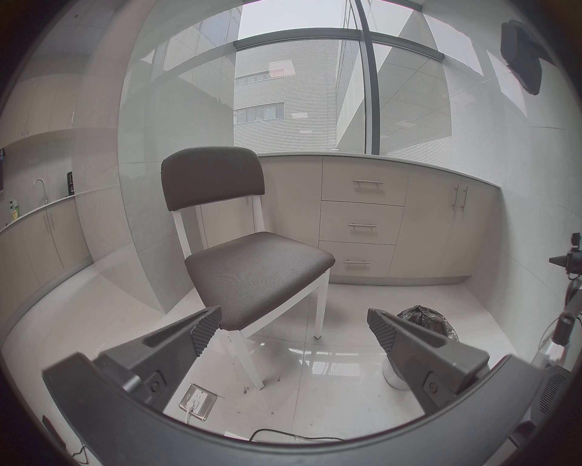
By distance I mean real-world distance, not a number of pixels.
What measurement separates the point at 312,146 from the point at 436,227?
3.487ft

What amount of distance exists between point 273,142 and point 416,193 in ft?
3.695

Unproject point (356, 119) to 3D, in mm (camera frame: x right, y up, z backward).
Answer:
(525, 904, -1037)

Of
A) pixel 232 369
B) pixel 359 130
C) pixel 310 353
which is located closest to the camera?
pixel 232 369

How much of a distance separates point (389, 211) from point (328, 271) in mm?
530

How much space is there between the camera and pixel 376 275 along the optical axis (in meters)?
0.888

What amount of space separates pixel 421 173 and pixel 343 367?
977 millimetres

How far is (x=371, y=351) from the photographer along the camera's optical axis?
1.800ft

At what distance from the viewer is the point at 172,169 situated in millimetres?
396

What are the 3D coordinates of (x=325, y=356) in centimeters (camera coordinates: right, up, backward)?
(14.4, -52.3, -55.3)

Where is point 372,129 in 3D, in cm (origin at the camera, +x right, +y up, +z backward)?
(59.4, 76.3, -95.1)

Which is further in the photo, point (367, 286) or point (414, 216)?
point (367, 286)

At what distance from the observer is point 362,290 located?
3.092 ft

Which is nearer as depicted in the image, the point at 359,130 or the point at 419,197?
the point at 419,197

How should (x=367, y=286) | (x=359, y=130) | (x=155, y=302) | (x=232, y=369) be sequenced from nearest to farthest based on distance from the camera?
1. (x=232, y=369)
2. (x=155, y=302)
3. (x=367, y=286)
4. (x=359, y=130)

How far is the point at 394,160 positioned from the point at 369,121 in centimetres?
59.1

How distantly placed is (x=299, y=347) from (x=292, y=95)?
1.707 m

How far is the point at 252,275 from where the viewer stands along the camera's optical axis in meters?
0.378

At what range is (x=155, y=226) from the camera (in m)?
0.641

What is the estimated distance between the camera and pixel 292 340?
2.086 feet

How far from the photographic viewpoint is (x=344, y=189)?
74.8 centimetres

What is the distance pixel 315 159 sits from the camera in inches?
28.46

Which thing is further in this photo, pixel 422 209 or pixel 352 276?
pixel 352 276
